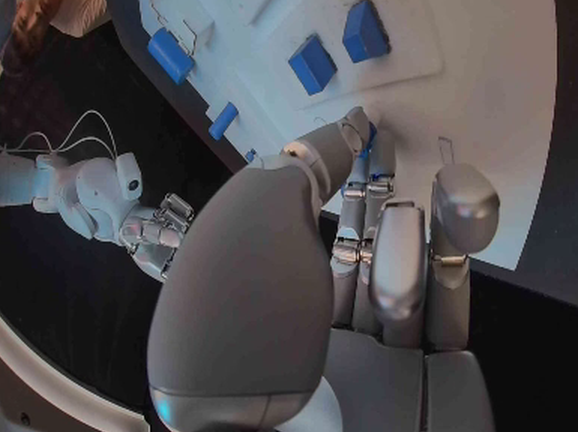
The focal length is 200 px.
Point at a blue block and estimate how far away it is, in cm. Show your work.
Position in the image: (311, 62)
Edges: (301, 46), (325, 84)
Span in pixels = sqrt((325 - 301)^2 + (84 - 46)^2) = 45 px
Real span: about 2.1 cm
Distance from the camera = focal length * real span / span in pixels = 200 * 2.1 / 45 = 9.3 cm
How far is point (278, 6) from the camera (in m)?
0.10
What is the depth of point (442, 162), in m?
0.12
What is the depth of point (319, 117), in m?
0.16
